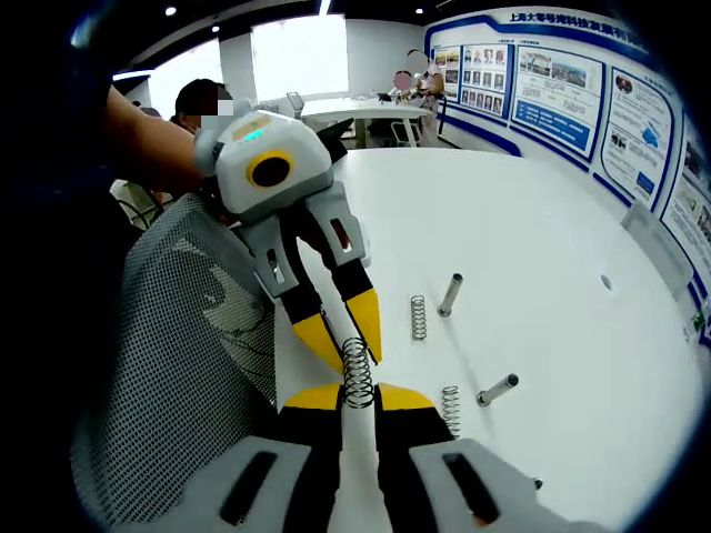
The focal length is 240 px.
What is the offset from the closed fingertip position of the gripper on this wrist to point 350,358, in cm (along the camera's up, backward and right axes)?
(0.8, -1.9, -1.0)

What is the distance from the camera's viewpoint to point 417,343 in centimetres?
23.5

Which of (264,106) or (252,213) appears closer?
(252,213)

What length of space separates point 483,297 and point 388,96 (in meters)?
3.097

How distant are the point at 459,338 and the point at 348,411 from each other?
14.1 centimetres

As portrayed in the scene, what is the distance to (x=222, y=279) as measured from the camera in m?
0.236

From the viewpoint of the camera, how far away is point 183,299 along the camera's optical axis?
17.8 cm

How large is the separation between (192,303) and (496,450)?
0.325 meters

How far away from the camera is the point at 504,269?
12.06 inches

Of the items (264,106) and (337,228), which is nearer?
(337,228)

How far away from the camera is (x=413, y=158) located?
2.071 feet

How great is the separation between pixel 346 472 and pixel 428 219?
1.270 ft

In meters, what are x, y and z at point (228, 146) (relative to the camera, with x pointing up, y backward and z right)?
(0.073, -0.103, -0.075)

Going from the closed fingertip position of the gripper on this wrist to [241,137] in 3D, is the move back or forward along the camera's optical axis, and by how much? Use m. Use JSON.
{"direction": "back", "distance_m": 0.021}

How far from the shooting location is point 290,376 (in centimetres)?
21.2

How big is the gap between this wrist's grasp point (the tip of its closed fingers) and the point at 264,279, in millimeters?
94

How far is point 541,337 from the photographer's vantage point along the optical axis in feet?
0.734

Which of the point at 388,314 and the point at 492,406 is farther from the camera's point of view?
the point at 388,314

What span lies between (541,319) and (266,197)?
0.341 m

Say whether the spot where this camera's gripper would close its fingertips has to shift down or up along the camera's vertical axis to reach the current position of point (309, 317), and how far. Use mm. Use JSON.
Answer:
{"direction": "up", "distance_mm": 34}

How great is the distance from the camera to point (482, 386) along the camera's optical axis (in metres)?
0.194

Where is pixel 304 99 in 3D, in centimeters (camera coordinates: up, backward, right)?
(312.9, -325.3, -98.3)

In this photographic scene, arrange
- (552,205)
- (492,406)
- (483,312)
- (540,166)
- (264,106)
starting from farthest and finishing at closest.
(264,106)
(540,166)
(552,205)
(483,312)
(492,406)

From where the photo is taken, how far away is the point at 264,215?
156 mm

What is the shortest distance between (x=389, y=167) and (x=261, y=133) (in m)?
0.531

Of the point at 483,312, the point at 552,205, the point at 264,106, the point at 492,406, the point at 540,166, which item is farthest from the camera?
the point at 264,106

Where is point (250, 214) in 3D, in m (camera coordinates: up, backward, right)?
(0.041, -0.146, -0.076)
